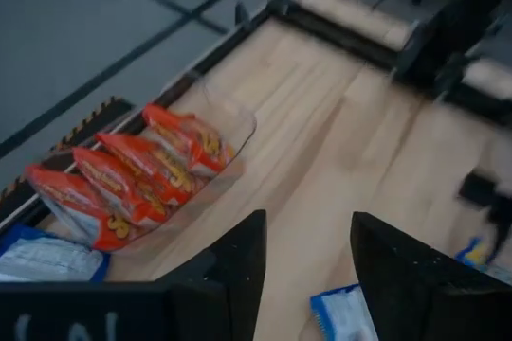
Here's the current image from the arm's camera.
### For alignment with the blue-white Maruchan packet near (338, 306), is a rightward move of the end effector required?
Yes.

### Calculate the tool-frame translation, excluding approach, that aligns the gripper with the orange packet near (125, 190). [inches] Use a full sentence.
To center the orange packet near (125, 190) on the tool axis, the gripper moves 7.6 inches to the left and 3.2 inches down.

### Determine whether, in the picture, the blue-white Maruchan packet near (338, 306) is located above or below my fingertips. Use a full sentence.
The blue-white Maruchan packet near (338, 306) appears below the fingertips in the picture.

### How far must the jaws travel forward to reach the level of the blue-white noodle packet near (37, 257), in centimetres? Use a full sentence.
To be level with the blue-white noodle packet near (37, 257), the gripper must still advance 21.1 centimetres.

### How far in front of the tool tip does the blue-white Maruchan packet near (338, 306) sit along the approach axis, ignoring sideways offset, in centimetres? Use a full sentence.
In the gripper's forward direction, the gap from the tips to the blue-white Maruchan packet near (338, 306) measures 20.2 centimetres.

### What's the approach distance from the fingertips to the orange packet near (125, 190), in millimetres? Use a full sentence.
Measured along the approach axis, the fingertips are short of the orange packet near (125, 190) by 224 millimetres.

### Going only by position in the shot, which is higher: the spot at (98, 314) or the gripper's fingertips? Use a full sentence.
The gripper's fingertips are higher in the shot.

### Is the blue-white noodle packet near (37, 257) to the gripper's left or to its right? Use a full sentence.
Relative to my fingers, the blue-white noodle packet near (37, 257) is on my left.

